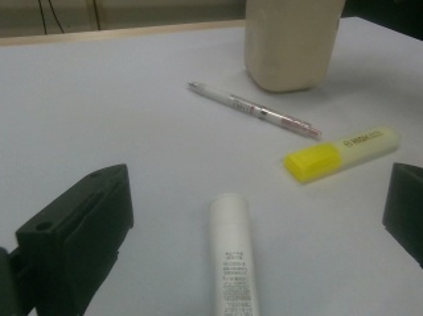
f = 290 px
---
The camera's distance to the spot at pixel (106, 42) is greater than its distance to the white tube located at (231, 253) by 25 cm.
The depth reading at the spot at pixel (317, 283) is 16 cm.
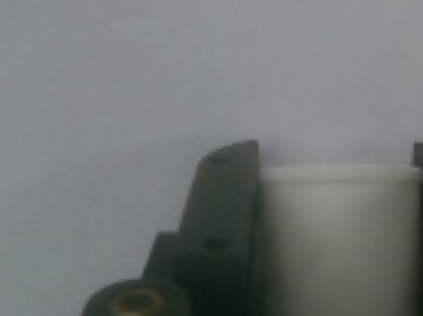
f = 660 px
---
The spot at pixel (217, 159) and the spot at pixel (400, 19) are 4 cm apart.
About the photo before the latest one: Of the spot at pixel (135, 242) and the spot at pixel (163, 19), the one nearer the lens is the spot at pixel (135, 242).
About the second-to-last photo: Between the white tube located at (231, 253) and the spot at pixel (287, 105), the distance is 20 cm.
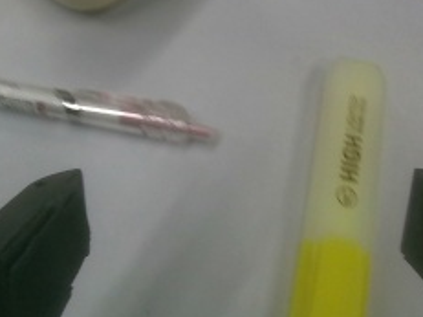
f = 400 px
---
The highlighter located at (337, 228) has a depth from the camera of 14 cm.
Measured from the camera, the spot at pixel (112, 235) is 15 cm away.
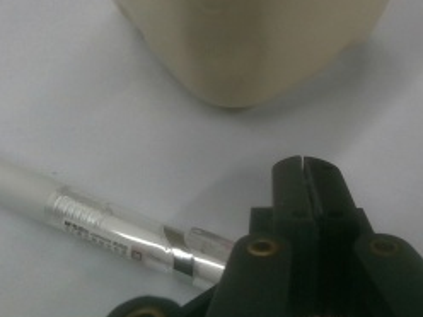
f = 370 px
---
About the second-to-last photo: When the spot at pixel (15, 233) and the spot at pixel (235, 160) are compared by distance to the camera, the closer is the spot at pixel (15, 233).
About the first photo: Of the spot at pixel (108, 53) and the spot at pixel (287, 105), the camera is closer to the spot at pixel (287, 105).
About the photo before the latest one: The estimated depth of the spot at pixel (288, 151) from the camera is 17 cm.
